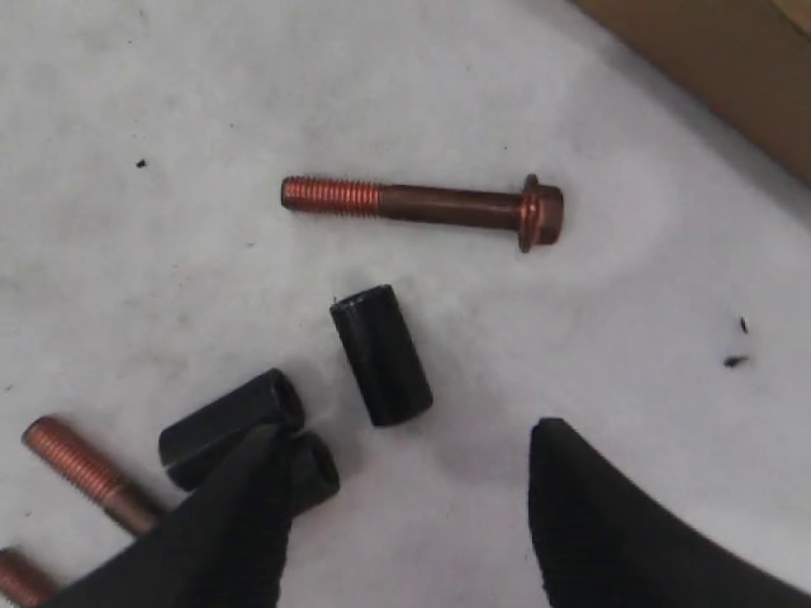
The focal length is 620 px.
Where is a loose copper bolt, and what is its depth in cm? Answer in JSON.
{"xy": [423, 204], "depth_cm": 15.9}
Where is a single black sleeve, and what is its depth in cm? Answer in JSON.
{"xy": [382, 355], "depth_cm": 15.7}
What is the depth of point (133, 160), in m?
0.163
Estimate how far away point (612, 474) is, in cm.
9.3
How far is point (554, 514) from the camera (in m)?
0.102
